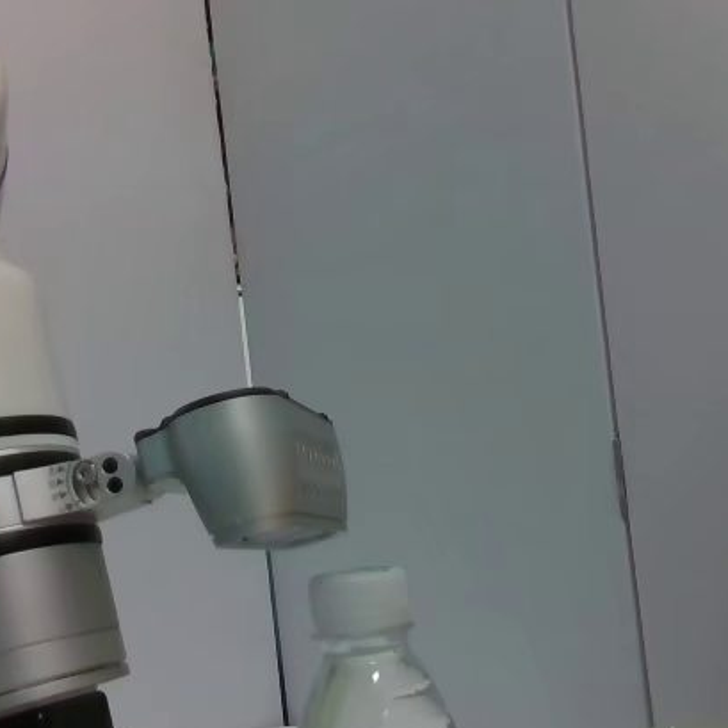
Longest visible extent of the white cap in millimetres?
31 mm
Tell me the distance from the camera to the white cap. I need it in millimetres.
336 mm
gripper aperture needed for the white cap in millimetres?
20 mm
